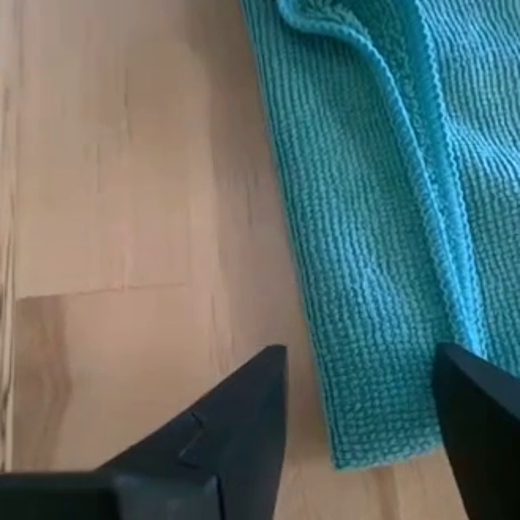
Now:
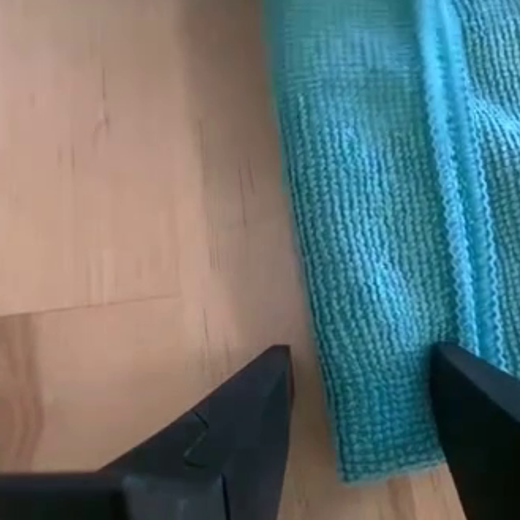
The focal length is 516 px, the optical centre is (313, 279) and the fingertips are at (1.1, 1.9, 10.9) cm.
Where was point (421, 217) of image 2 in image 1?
[404, 227]
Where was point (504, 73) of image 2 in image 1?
[483, 101]
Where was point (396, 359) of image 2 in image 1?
[379, 356]
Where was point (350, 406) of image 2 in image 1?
[337, 402]
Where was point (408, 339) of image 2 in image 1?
[394, 336]
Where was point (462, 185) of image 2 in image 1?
[443, 205]
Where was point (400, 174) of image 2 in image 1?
[384, 192]
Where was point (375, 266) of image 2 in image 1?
[362, 271]
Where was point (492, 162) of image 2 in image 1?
[470, 186]
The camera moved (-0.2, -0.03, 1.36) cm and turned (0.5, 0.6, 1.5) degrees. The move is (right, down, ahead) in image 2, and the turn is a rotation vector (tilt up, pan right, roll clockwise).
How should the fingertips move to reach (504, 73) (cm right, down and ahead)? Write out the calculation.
Same point in image 1: (483, 101)
Lens distortion: too large to triangulate
Depth by eye ≈ 11.7 cm
Right of the camera = (x − centre x) × depth / focal length = (504 − 313) × 11.7 / 516 = 4.3 cm
Down from the camera = (y − centre y) × depth / focal length = (73 − 279) × 11.7 / 516 = -4.7 cm
From the fingertips = (right, down, depth) − fingertips = (4.3, -4.7, 11.7) − (1.1, 1.9, 10.9) = (3.2, -6.6, 0.8) cm
Would the fingertips close on that exact spot? no
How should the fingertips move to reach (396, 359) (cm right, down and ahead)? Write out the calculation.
Same point in image 1: (379, 356)
Lens distortion: small
Corrected for the turn = (379, 356) rotated by (-0.5, -0.6, -1.5) degrees = (376, 359)
Shift in x = 376 − 396 = -20 px
Pixels from centre = 376 − 313 = 63 px
Depth = (focal length × move right − pixels from centre × move ahead) / shift = (516 × (-0.2) − 63 × 1.36) / (-20) = (-103.2 − 85.68) / (-20) = -188.88 / (-20) = 9.4 cm
Right of the camera = (x − centre x) × depth / focal length = (396 − 313) × 9.4 / 516 = 1.5 cm
Down from the camera = (y − centre y) × depth / focal length = (359 − 279) × 9.4 / 516 = 1.5 cm
From the fingertips = (right, down, depth) − fingertips = (1.5, 1.5, 9.4) − (1.1, 1.9, 10.9) = (0.4, -0.4, -1.5) cm
Would the fingertips close on that exact spot? yes
